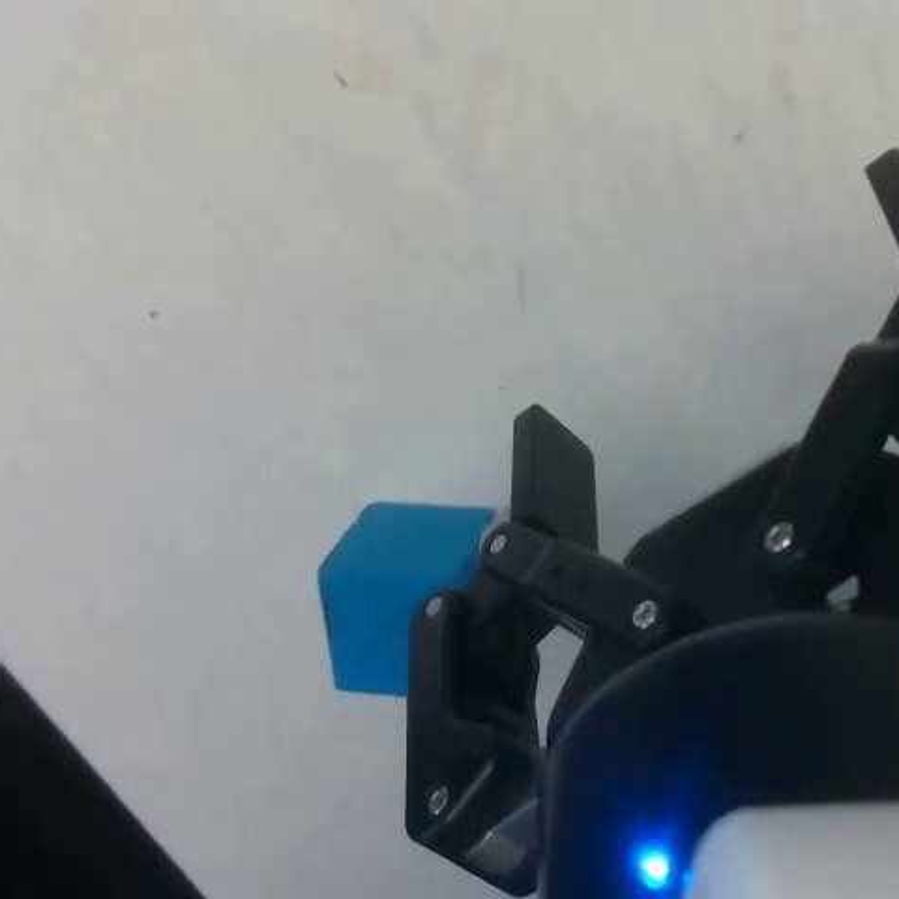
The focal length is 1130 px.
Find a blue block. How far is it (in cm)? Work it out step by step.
Position in the image: (401, 551)
Opposite edges: (335, 678), (434, 505)
Size in the image = sqrt((434 - 335)**2 + (678 - 505)**2) = 199 px
Actual size ~ 6.9 cm
Distance from the camera = focal length * actual size / size in the image = 1130 * 6.9 / 199 = 39.2 cm
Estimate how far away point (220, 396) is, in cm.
41.7
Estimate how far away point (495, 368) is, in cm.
38.4
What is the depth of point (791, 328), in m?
0.354
